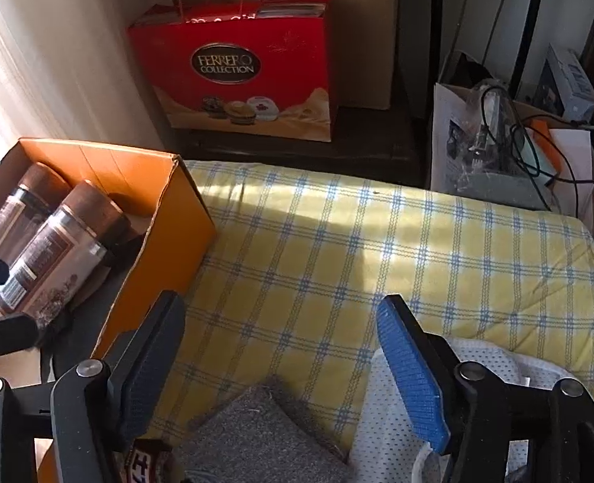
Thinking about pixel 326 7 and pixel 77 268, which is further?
pixel 326 7

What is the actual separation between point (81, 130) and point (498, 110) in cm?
64.9

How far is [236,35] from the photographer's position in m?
0.452

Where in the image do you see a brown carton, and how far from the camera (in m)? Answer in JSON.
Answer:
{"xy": [361, 34], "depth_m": 0.505}

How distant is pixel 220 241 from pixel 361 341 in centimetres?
14.6

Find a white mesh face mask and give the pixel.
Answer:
(385, 478)

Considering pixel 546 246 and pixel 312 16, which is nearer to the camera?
pixel 546 246

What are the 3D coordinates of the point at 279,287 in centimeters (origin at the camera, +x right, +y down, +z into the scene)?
(-1.4, 3.7, 28.9)

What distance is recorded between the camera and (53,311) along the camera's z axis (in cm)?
26.1

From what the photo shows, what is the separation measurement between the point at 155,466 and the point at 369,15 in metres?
0.604

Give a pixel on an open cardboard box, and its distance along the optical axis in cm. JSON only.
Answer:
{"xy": [172, 235], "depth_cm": 24.3}

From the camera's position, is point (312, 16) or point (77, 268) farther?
point (312, 16)

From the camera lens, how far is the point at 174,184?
0.237 meters

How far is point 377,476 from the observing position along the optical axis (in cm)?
19.0

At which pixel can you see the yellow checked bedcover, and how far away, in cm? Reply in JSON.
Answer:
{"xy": [349, 259], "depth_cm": 29.5}

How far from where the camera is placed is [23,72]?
0.942 feet

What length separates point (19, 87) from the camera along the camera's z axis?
0.908 ft

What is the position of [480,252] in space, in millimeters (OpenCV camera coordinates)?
(157, 13, 284)

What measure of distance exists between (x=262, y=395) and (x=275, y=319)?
7.3cm

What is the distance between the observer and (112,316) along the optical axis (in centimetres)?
18.5

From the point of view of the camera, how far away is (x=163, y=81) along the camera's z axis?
55.6 centimetres
